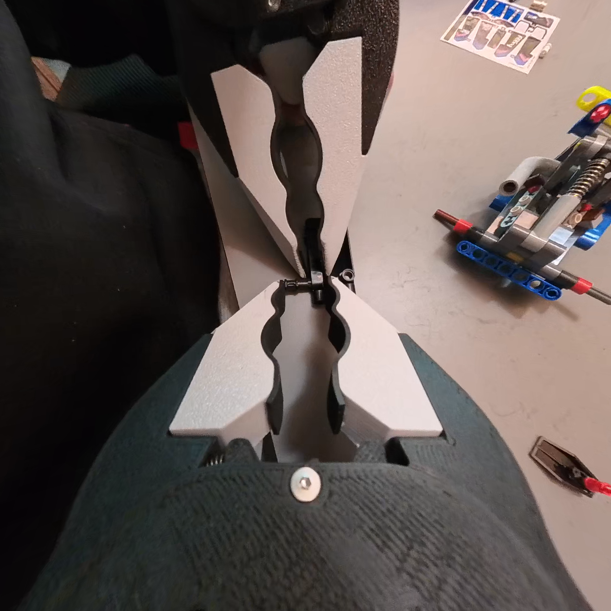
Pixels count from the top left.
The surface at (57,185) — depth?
I'd say 11.5 centimeters.
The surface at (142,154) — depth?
I'd say 18.7 centimeters.
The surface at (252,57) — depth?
I'd say 11.1 centimeters.
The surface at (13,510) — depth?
I'd say 9.2 centimeters.
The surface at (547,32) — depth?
I'd say 22.6 centimeters.
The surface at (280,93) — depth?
I'd say 13.5 centimeters.
